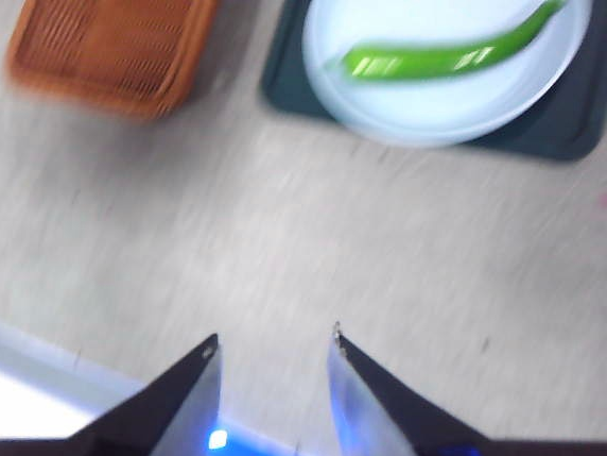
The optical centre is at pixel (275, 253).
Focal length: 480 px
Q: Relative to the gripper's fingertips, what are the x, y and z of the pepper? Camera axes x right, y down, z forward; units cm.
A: 7.1, -17.6, 24.7
